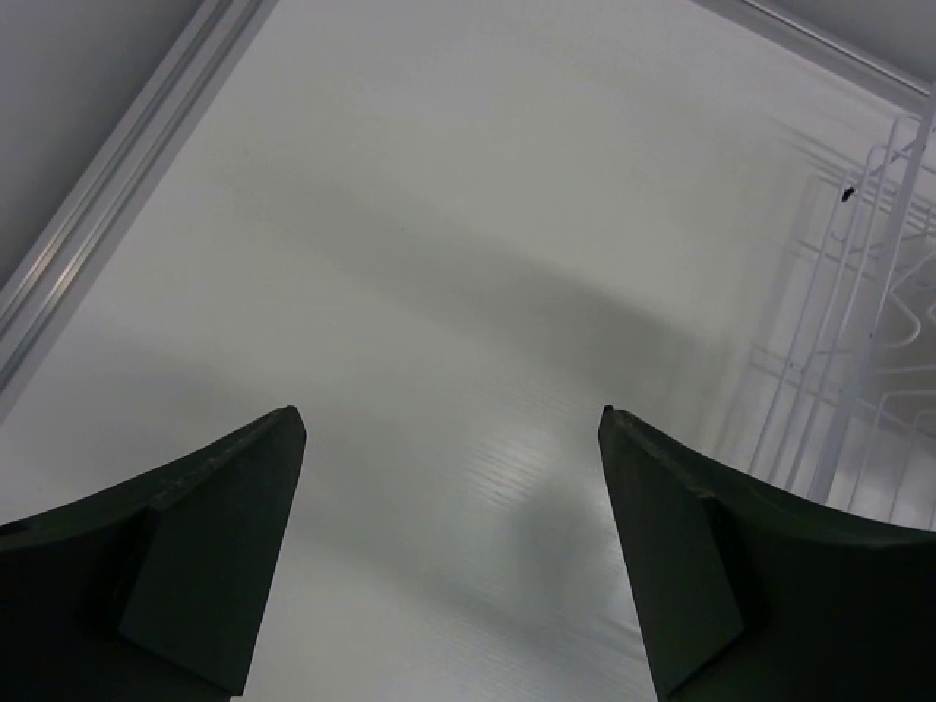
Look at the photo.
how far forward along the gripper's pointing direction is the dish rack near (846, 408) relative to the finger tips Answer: 0.153 m
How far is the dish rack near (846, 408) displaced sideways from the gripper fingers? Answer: 0.282 m to the right
